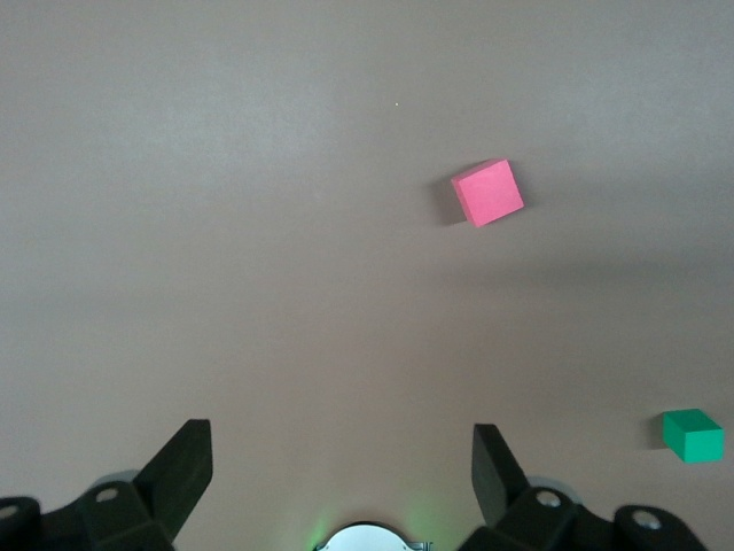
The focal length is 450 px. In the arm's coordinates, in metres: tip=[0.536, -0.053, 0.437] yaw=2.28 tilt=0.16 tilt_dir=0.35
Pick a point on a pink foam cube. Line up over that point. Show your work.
Pink foam cube: pixel (487, 192)
Spot straight below the gripper: (380, 249)
Offset right in the image ≈ 0.127 m
Offset up in the image ≈ 0.076 m
Image right, in the arm's axes = (cos(yaw), sin(yaw)) = (cos(2.28), sin(2.28)) = (-0.651, 0.759)
Image up, in the arm's axes = (-sin(yaw), cos(yaw)) = (-0.759, -0.651)
Move = offset right × image right + offset up × image up = 0.127 × (-0.651, 0.759) + 0.076 × (-0.759, -0.651) = (-0.140, 0.047) m
Target = tip + move = (0.536, -0.053) + (-0.140, 0.047) = (0.396, -0.006) m
Distance to move = √((-0.140)² + 0.047²) = 0.148 m
Lined up already (within 0.02 m)? 0.148 ≥ 0.02, so no
